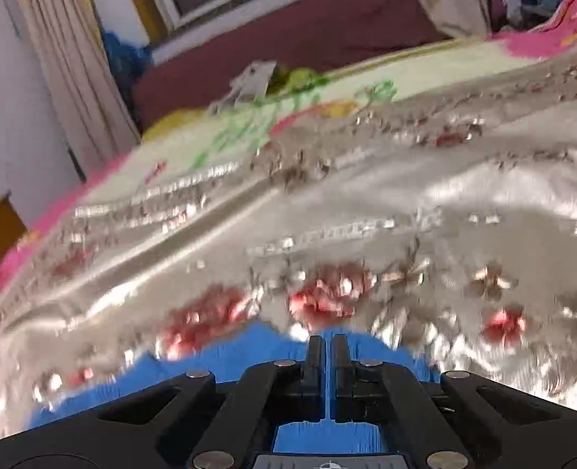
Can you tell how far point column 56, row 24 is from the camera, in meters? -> Looks like 1.816m.
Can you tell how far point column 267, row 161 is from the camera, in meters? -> Looks like 0.600m.
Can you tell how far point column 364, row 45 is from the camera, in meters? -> Looks like 1.642m.
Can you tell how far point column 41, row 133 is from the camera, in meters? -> Looks like 2.008m.
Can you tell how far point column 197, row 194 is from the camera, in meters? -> Looks like 0.678m.
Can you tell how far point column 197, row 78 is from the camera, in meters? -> Looks like 1.938m.
